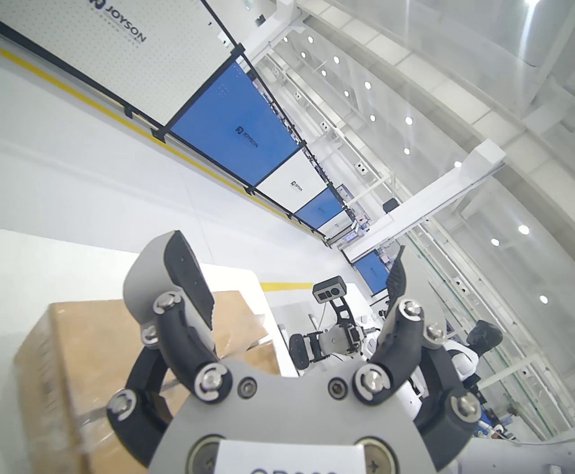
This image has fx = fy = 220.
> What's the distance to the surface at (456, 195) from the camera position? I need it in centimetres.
434.4
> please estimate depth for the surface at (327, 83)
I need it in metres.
6.141
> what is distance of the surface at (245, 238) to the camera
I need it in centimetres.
242.6
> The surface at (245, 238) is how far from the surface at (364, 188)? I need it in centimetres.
485.6
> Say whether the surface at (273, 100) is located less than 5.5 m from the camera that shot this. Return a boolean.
True
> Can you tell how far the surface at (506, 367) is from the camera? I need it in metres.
4.701
